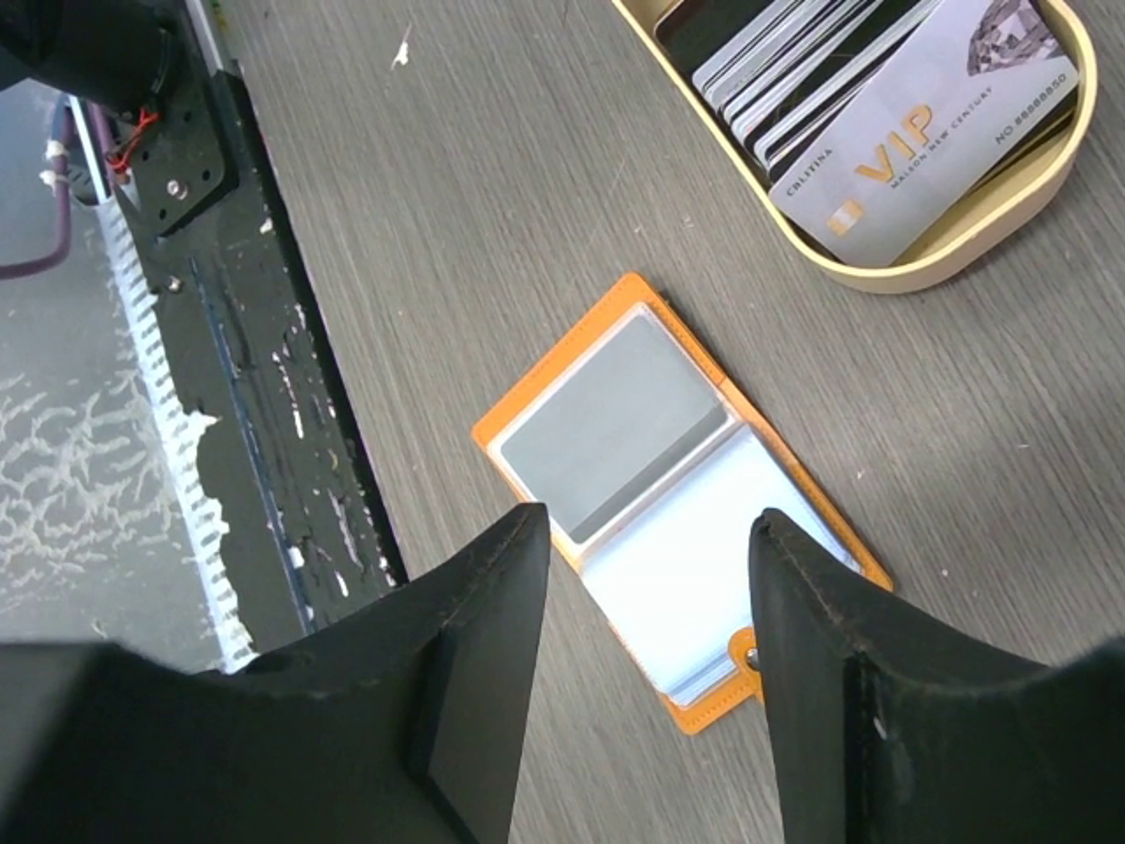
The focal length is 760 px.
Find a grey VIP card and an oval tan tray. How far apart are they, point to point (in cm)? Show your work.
Grey VIP card: at (944, 109), depth: about 23.5 cm
Oval tan tray: at (992, 211), depth: about 24.3 cm
Gap across the image: about 3.5 cm
Depth gap = 24.3 - 23.5 = 0.8 cm
Distance = sqrt(gap across the image^2 + depth gap^2) = sqrt(3.5^2 + 0.8^2) = 3.6 cm
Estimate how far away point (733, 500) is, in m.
0.288
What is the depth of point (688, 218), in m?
0.310
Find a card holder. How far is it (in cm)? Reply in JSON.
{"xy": [561, 370], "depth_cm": 31.2}
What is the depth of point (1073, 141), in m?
0.214
